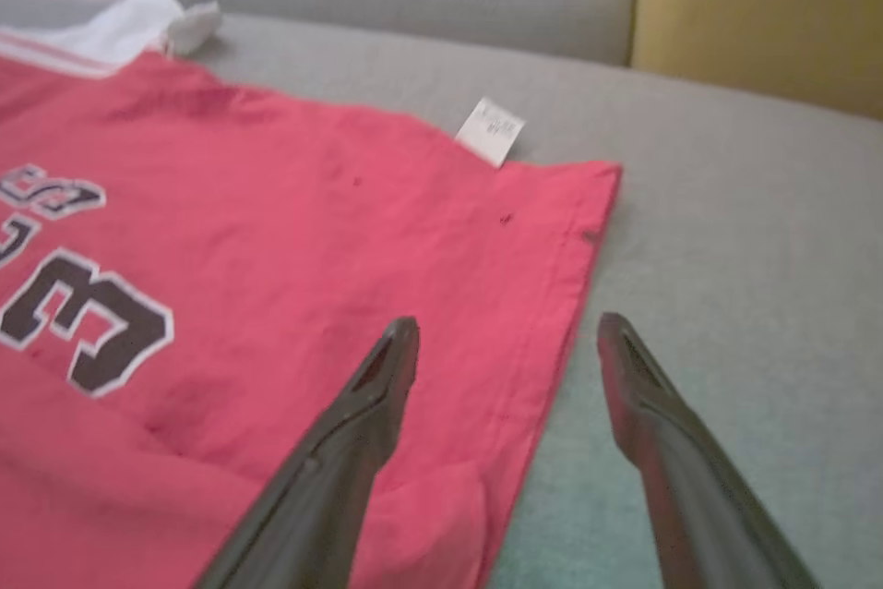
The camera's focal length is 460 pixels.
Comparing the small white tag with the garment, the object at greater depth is the small white tag.
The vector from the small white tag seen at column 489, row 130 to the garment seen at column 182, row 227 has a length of fifteen centimetres.
